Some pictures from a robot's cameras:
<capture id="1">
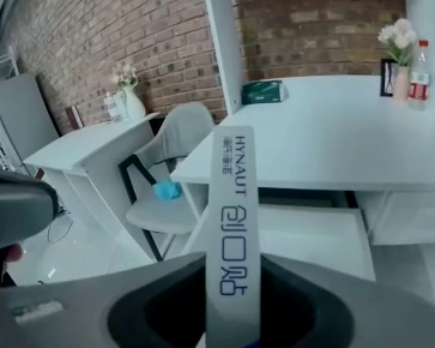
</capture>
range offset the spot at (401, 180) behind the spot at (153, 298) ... 13.5 centimeters.
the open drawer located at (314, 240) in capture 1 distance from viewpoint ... 36.4 centimeters.
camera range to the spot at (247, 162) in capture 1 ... 9.4 centimeters.
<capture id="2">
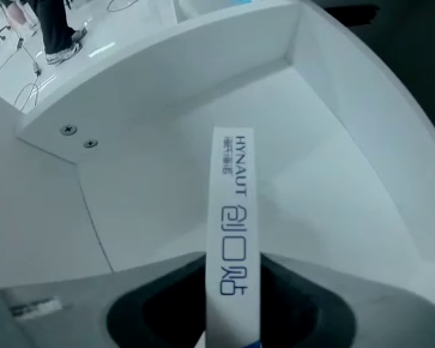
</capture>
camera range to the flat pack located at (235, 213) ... 8.6 centimeters.
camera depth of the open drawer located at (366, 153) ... 15.5 centimeters.
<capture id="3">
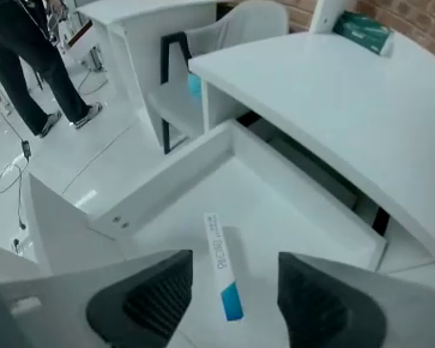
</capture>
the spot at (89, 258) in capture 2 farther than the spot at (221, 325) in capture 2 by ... 7.5 centimeters.
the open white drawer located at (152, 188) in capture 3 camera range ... 29.1 centimeters.
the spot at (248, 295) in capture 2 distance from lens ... 7.2 centimeters.
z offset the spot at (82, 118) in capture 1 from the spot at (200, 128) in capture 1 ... 52.3 centimeters.
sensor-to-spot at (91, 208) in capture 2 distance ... 17.0 centimeters.
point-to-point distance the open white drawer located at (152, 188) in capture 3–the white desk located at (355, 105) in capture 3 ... 32.1 centimeters.
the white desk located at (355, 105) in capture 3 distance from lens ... 18.1 centimeters.
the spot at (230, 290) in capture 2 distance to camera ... 7.4 centimeters.
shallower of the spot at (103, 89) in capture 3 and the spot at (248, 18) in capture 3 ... The spot at (248, 18) in capture 3.
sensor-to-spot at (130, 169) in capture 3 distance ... 104.0 centimeters.
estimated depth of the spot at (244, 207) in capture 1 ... 8.7 centimeters.
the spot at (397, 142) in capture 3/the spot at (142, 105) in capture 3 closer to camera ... The spot at (397, 142) in capture 3.
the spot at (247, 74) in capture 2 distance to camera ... 19.2 centimeters.
